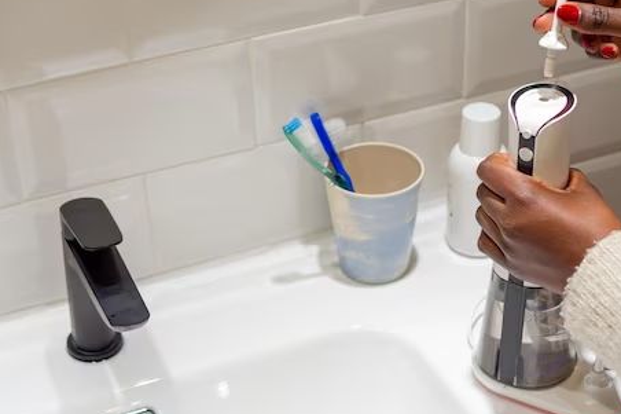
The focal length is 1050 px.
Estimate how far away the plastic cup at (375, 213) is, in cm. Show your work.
Opposite edges: (375, 141), (375, 284)
True size ≈ 12.4 cm
Size in pixels = 284 - 141 = 143 px
Depth = focal length * true size / size in pixels = 1050 * 12.4 / 143 = 91.0 cm
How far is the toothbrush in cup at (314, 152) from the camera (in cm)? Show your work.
Opposite edges: (313, 113), (352, 192)
True size ≈ 7.5 cm
Size in pixels = sqrt((352 - 313)^2 + (192 - 113)^2) = 88 px
Depth = focal length * true size / size in pixels = 1050 * 7.5 / 88 = 89.5 cm
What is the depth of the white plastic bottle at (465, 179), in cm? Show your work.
Opposite edges: (483, 101), (456, 254)
True size ≈ 13.7 cm
Size in pixels = sqrt((483 - 456)^2 + (254 - 101)^2) = 155 px
Depth = focal length * true size / size in pixels = 1050 * 13.7 / 155 = 92.8 cm
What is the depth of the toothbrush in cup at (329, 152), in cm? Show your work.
Opposite edges: (312, 112), (350, 191)
True size ≈ 7.5 cm
Size in pixels = sqrt((350 - 312)^2 + (191 - 112)^2) = 88 px
Depth = focal length * true size / size in pixels = 1050 * 7.5 / 88 = 89.5 cm
